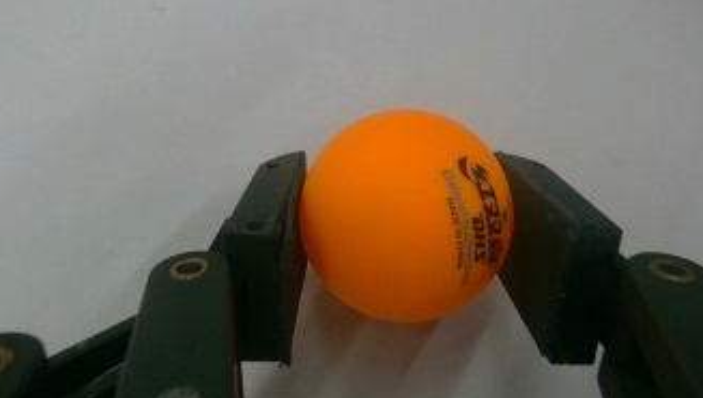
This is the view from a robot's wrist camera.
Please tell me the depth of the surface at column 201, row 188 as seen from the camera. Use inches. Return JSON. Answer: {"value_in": 4.8}
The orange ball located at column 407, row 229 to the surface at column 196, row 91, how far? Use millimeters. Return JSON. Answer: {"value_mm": 91}
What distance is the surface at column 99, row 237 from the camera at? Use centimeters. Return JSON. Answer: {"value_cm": 11.4}
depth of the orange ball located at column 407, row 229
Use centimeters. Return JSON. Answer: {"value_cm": 7.1}
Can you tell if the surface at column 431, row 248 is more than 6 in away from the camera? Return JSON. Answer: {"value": false}
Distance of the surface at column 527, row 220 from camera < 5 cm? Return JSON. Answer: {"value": false}
